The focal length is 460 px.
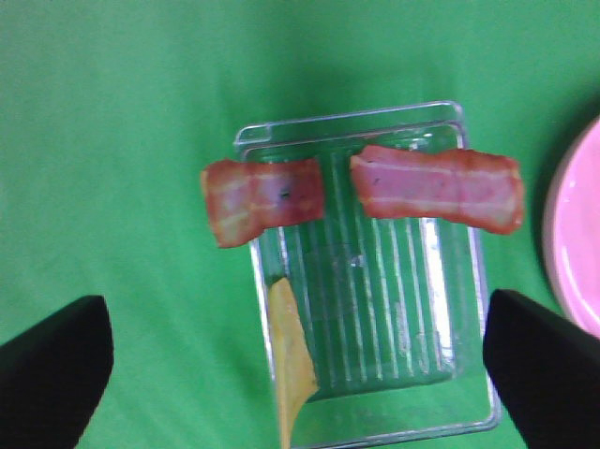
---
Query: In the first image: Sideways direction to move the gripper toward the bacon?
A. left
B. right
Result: B
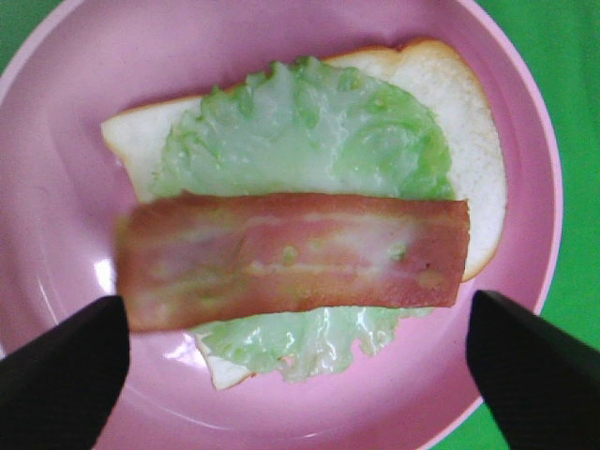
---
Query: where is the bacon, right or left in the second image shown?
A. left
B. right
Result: A
